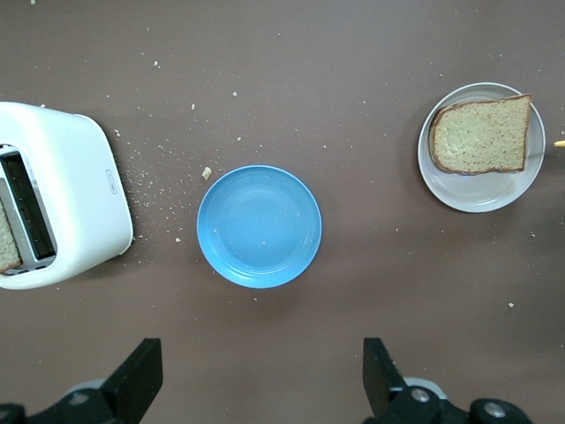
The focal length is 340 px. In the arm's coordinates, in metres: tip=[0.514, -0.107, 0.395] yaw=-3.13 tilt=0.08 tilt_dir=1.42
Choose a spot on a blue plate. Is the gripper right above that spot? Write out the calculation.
Blue plate: pixel (259, 218)
Where the gripper would land: (282, 212)
Gap right in the picture: about -0.037 m
Gap up in the picture: about -0.010 m
Picture right, in the arm's axes = (cos(yaw), sin(yaw)) = (cos(-3.13), sin(-3.13)) = (-1.000, -0.012)
Picture up, in the arm's axes = (-sin(yaw), cos(yaw)) = (0.012, -1.000)
Move = gap right * picture right + gap up * picture up = -0.037 * (-1.000, -0.012) + (-0.010) * (0.012, -1.000) = (0.037, 0.010) m
Goal = tip + move = (0.514, -0.107) + (0.037, 0.010) = (0.551, -0.097) m
Distance to move = sqrt(0.037^2 + 0.010^2) = 0.038 m
Lined up (within 0.02 m)? 0.038 >= 0.02, so no
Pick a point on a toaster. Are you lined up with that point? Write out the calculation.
Toaster: pixel (62, 190)
Where the gripper would land: (282, 212)
Gap right in the picture: about -0.260 m
Gap up in the picture: about 0.056 m
Picture right, in the arm's axes = (cos(yaw), sin(yaw)) = (cos(-3.13), sin(-3.13)) = (-1.000, -0.012)
Picture up, in the arm's axes = (-sin(yaw), cos(yaw)) = (0.012, -1.000)
Move = gap right * picture right + gap up * picture up = -0.260 * (-1.000, -0.012) + 0.056 * (0.012, -1.000) = (0.261, -0.053) m
Goal = tip + move = (0.514, -0.107) + (0.261, -0.053) = (0.775, -0.160) m
Distance to move = sqrt(0.261^2 + (-0.053)^2) = 0.266 m
Lined up (within 0.02 m)? 0.266 >= 0.02, so no
